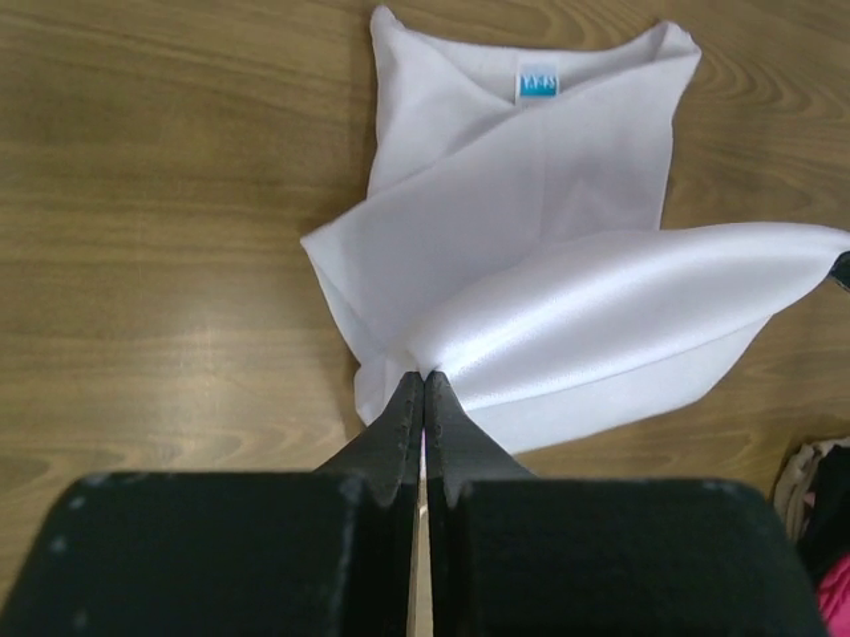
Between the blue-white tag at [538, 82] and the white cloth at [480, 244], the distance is nine centimetres.
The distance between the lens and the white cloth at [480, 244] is twenty-seven centimetres.
